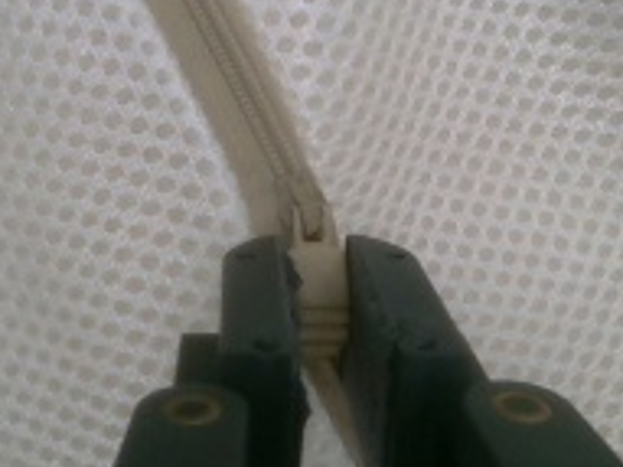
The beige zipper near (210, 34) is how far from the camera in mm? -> About 96 millimeters
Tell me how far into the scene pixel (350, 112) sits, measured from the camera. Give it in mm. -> About 106 millimeters
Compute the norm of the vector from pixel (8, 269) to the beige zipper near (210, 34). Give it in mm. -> About 43 millimeters
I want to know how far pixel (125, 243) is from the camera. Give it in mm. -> About 95 millimeters
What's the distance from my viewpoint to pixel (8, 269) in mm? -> About 96 millimeters
